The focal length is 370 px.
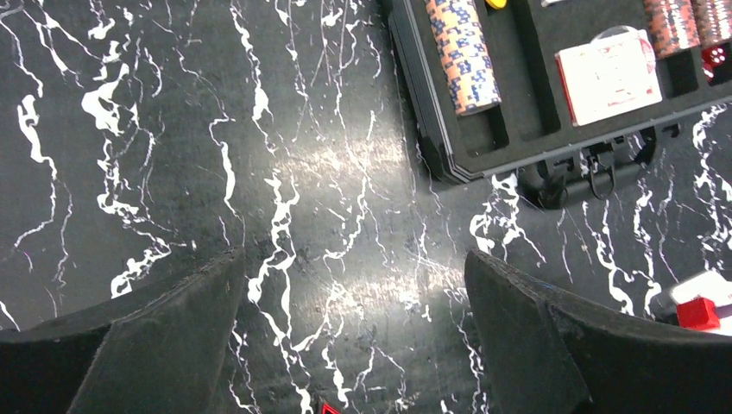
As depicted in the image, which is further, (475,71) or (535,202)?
(535,202)

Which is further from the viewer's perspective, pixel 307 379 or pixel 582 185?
pixel 582 185

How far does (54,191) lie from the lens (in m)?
0.294

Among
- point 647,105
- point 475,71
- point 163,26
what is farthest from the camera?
point 647,105

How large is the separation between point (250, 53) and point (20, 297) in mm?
269

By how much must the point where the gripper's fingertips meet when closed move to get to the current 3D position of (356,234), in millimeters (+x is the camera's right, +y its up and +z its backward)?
(0, -4, -191)

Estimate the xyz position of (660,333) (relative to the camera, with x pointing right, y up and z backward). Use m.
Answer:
(0.056, -0.023, -0.068)

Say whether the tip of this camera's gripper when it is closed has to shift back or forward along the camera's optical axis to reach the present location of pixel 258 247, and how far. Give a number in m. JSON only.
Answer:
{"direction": "forward", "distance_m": 0.175}

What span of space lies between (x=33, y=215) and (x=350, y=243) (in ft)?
0.837

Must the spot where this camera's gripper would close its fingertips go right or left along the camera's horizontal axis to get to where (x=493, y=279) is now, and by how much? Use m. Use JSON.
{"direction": "right", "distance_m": 0.045}

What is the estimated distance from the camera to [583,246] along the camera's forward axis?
38.7cm

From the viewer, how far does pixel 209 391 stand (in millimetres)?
115

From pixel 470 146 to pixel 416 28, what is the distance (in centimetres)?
10.7

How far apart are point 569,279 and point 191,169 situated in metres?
0.381

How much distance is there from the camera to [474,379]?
363 mm

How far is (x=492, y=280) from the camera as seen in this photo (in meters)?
0.118

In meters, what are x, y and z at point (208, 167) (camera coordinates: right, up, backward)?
(-0.128, 0.036, -0.316)

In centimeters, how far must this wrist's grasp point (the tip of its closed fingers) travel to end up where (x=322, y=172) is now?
19.5

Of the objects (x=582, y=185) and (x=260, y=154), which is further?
(x=582, y=185)

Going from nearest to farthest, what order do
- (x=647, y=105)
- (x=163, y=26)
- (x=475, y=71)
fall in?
(x=475, y=71) → (x=163, y=26) → (x=647, y=105)

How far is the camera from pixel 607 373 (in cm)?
6.4

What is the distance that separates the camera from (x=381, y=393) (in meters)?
0.345

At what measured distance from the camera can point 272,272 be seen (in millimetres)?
326

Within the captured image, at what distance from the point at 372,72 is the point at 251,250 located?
0.194 m

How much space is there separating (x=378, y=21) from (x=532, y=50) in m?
0.140

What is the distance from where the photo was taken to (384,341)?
0.346m

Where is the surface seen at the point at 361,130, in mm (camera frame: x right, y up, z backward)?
(2, 73, -341)
